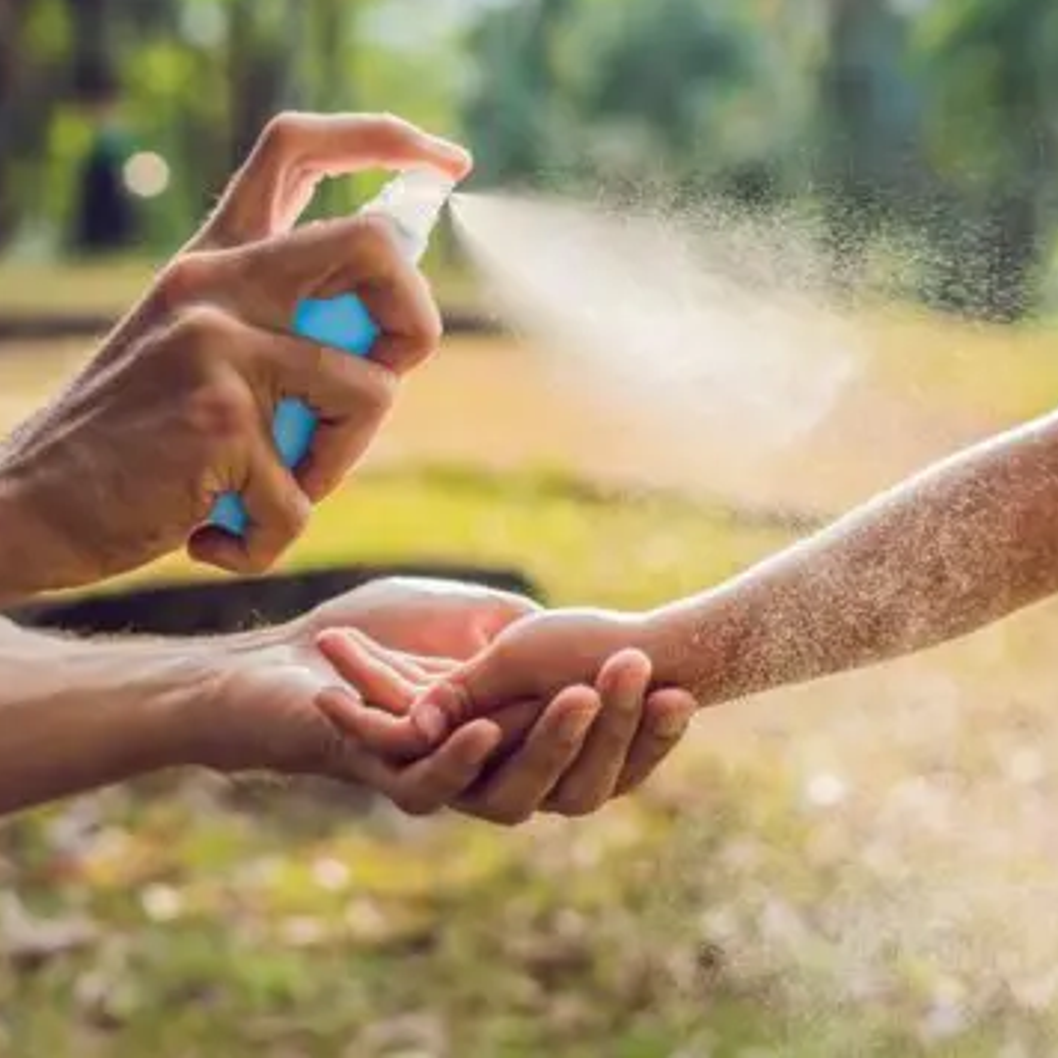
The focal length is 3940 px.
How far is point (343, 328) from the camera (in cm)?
128.1
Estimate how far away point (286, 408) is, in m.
1.274
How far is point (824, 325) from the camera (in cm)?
161.5
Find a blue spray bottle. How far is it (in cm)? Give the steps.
Location: (346, 319)
Opposite edges: (227, 530), (432, 170)
Apparent size = √((432 − 227)² + (530 − 170)²) = 414 px
Physical size ≈ 13.5 cm
Distance from the camera = focal length × physical size / apparent size = 3940 × 13.5 / 414 = 128.5 cm
